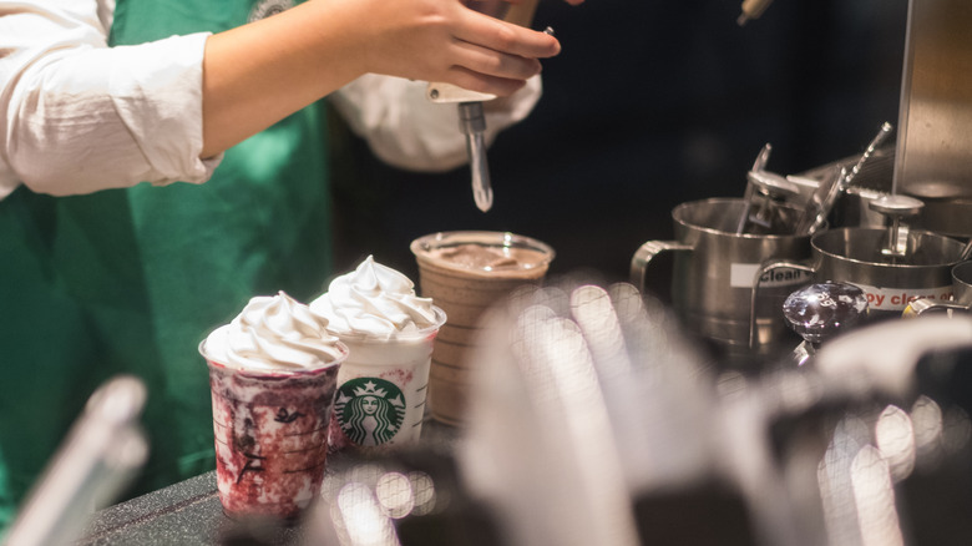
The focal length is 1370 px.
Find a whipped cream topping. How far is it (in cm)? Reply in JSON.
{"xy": [274, 337], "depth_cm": 87.4}
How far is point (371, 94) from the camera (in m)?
1.353
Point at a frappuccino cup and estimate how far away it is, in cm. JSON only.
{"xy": [272, 405], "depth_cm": 86.9}
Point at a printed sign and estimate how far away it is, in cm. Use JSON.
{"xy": [902, 296], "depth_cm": 98.7}
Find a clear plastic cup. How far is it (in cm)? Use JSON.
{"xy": [470, 301], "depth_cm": 101.4}
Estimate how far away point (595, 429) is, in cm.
73.0
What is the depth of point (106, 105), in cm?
100.0
